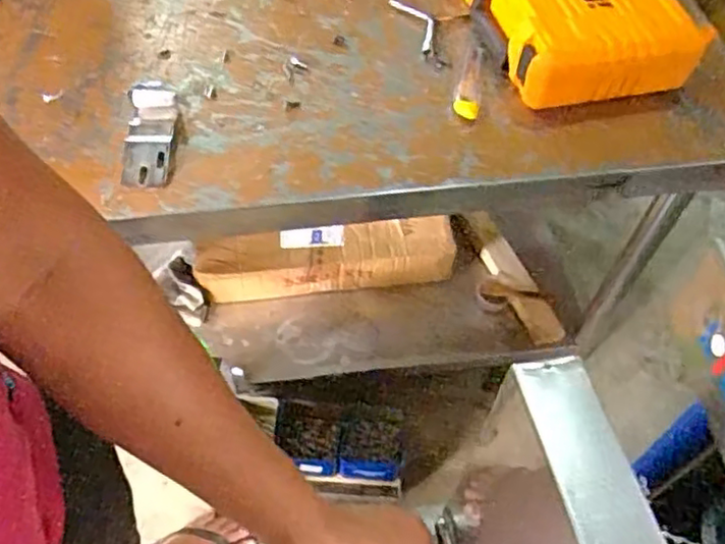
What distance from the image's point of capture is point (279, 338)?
55.38 inches

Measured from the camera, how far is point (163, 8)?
3.353ft

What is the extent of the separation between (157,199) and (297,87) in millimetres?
256

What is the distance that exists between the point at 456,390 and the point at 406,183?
2.144 ft

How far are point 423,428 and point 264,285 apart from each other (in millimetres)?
432

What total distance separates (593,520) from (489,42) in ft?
2.655

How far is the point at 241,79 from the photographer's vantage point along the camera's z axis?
0.928m

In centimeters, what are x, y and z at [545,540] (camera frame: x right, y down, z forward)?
(33.3, 49.3, 128.3)

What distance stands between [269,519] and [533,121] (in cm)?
68.7

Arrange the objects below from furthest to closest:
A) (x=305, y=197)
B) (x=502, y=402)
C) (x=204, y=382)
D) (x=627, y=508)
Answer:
(x=502, y=402)
(x=305, y=197)
(x=204, y=382)
(x=627, y=508)

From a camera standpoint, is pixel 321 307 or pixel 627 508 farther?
pixel 321 307

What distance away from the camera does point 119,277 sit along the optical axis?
35.8 cm

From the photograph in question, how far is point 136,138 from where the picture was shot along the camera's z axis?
2.766 ft

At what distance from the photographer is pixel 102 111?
883mm

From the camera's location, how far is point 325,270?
4.691 ft

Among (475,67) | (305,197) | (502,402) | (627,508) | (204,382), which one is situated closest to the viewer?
(627,508)

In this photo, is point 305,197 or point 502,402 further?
point 502,402

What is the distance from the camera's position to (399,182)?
2.752 feet

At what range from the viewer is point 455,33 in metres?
1.006

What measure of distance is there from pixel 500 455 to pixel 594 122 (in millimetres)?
690

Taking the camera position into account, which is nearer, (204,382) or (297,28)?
(204,382)

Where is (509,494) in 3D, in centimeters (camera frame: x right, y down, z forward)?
(27.6, 42.2, 131.7)

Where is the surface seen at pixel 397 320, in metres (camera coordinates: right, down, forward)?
(0.072, 0.102, 1.463)
